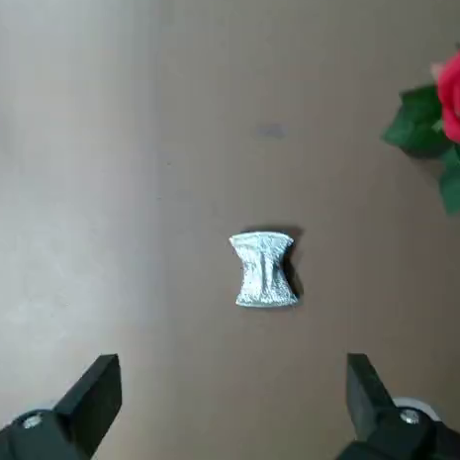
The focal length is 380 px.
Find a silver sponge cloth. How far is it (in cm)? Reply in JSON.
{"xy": [263, 268], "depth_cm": 57.6}
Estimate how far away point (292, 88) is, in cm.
55.5
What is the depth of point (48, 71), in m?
0.566
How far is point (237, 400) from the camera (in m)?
0.626
